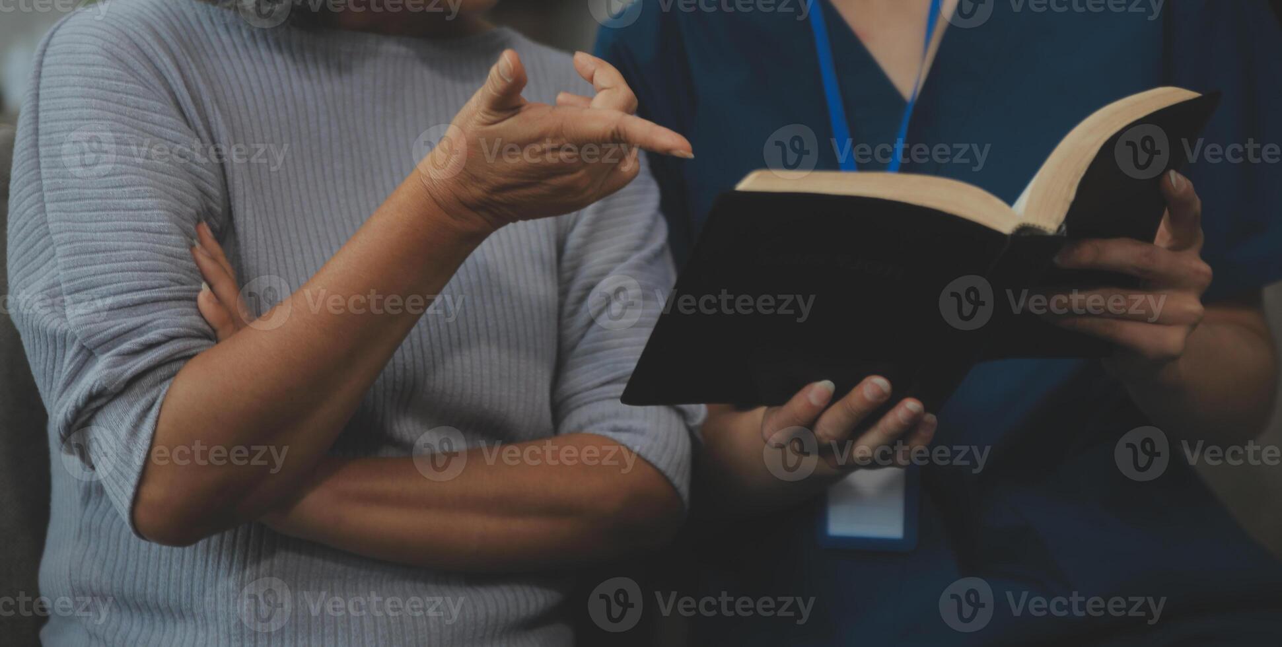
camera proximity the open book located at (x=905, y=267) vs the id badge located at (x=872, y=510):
The open book
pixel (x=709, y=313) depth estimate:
704 mm
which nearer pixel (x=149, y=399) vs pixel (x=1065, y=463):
Pixel (x=149, y=399)
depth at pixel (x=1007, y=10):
892 mm
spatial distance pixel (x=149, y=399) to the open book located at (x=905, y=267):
343 mm
